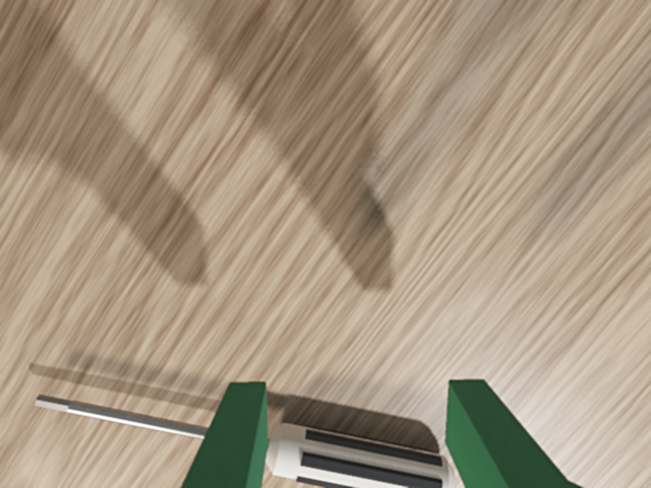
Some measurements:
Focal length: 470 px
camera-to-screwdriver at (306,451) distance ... 138 mm.
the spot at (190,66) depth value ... 130 mm.
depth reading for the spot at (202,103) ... 132 mm.
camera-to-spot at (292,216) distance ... 138 mm.
